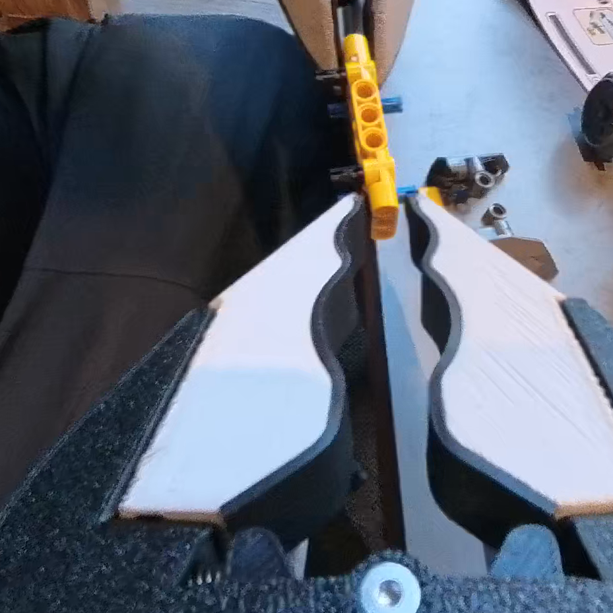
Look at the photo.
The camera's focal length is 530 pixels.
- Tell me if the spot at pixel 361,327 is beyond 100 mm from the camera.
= Yes
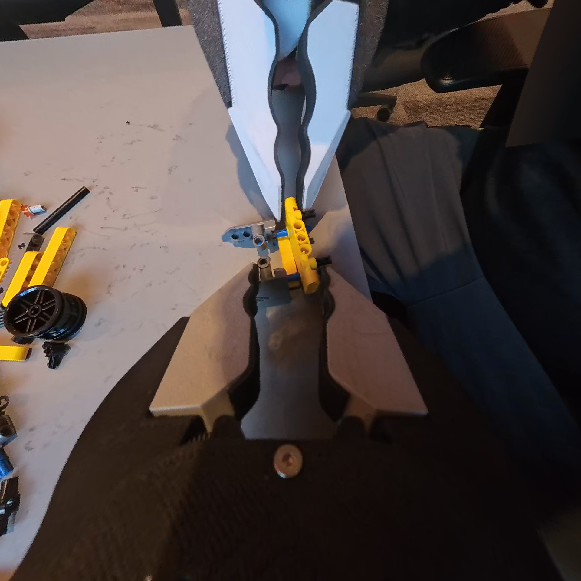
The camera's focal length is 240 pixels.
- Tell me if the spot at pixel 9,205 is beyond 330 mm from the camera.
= No
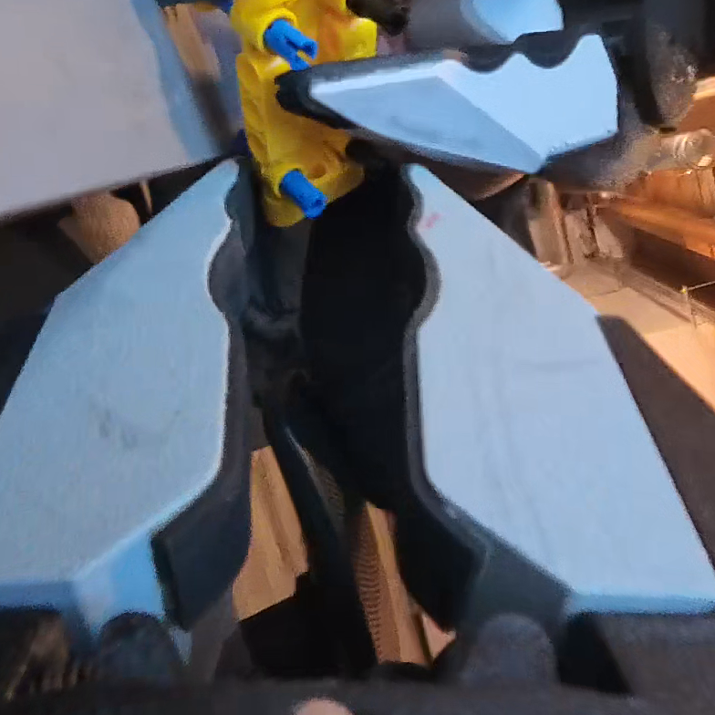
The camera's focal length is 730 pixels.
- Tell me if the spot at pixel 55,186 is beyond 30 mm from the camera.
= Yes
